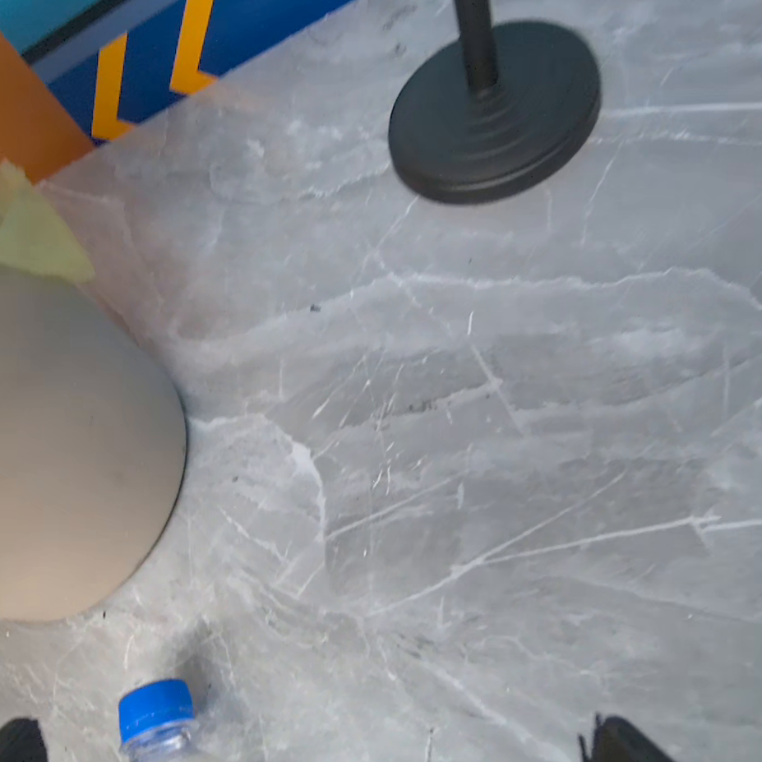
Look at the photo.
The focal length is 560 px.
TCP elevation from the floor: 14.4 cm
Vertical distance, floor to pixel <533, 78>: 1.8 cm
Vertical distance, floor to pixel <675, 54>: 0.0 cm
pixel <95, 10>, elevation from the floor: 7.2 cm
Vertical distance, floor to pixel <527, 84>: 1.8 cm
